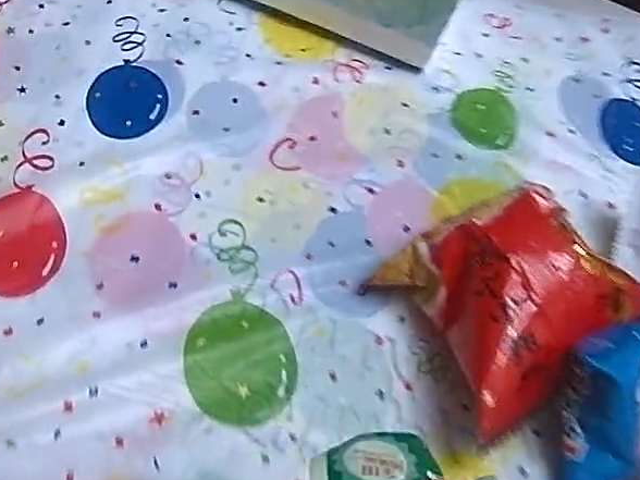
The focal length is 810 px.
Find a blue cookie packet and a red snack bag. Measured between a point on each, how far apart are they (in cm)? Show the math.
Blue cookie packet: at (620, 388), depth ≈ 29.5 cm
Red snack bag: at (506, 280), depth ≈ 29.8 cm
Offset across the image ≈ 5.8 cm
Depth offset = 29.8 − 29.5 = 0.3 cm
Straight-line distance = √(offset across the image² + depth offset²) = √(5.8² + 0.3²) = 5.8 cm
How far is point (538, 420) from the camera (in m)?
0.342
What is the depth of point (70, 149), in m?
0.317
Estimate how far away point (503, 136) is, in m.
0.409
